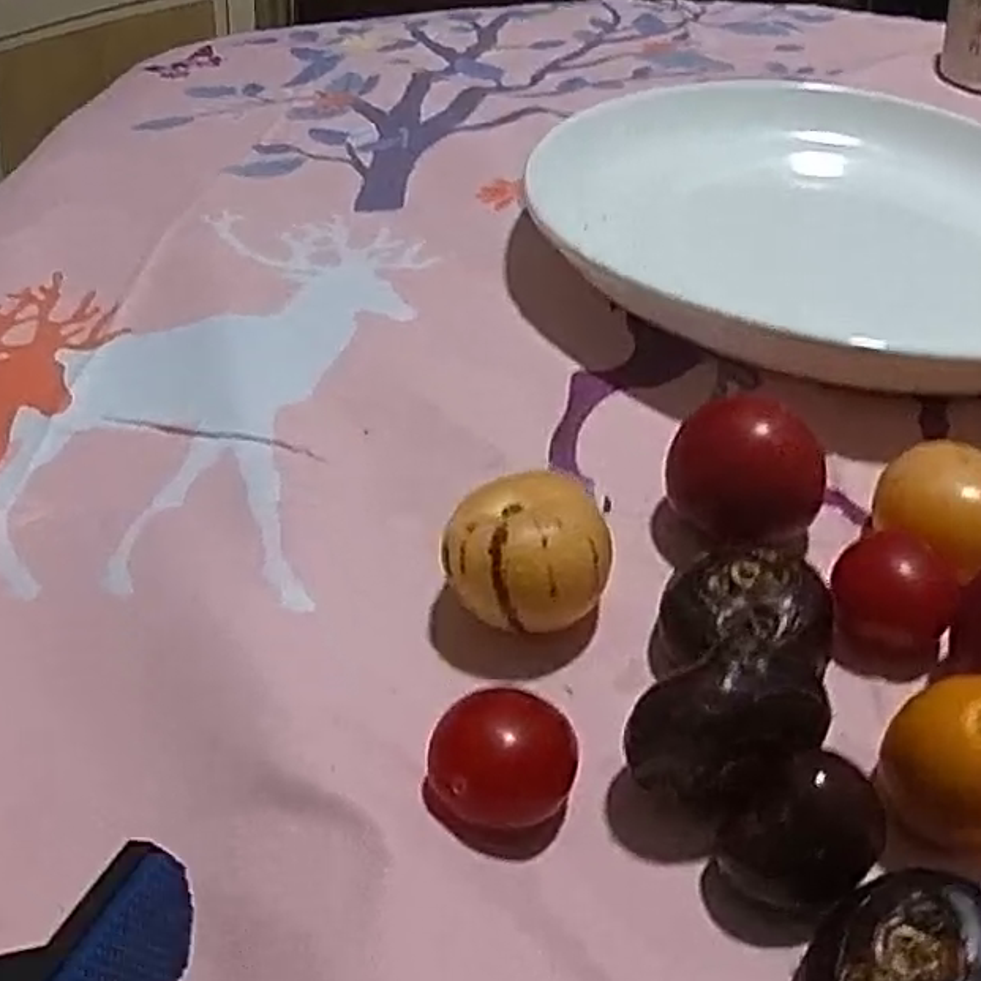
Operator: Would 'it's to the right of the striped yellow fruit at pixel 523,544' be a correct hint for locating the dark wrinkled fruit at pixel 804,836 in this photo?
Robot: Yes
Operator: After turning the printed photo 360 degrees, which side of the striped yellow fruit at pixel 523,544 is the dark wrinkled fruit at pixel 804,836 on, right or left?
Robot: Right
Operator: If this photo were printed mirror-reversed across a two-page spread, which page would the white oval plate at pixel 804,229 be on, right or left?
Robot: Left
